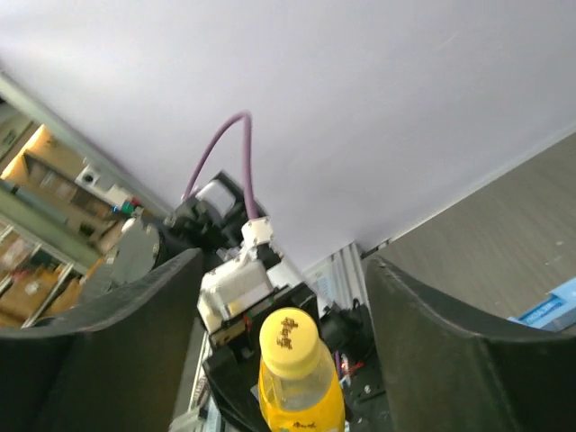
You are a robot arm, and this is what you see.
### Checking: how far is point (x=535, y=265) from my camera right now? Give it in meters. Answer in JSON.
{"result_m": 0.584}

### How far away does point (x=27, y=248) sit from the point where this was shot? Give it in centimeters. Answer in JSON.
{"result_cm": 348.5}

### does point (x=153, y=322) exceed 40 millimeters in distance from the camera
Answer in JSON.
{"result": true}

